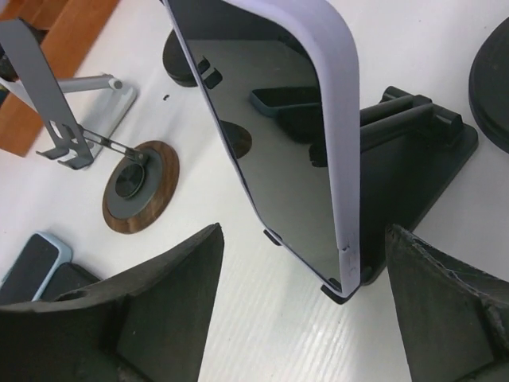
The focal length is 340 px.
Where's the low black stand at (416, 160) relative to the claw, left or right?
Right
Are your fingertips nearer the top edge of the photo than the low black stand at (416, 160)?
No
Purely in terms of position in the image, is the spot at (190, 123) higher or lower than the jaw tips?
Higher
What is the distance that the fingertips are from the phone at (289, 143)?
Approx. 52 millimetres
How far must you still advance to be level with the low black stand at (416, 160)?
Approx. 66 millimetres
